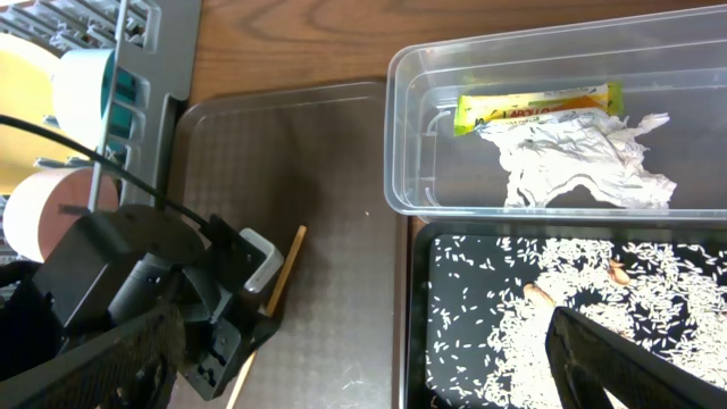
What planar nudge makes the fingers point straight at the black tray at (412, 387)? 4.7 cm to the right / 22.1 cm down.
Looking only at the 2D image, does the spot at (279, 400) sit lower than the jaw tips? Yes.
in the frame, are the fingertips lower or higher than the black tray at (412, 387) Higher.
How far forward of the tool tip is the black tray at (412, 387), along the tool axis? 16.3 cm.
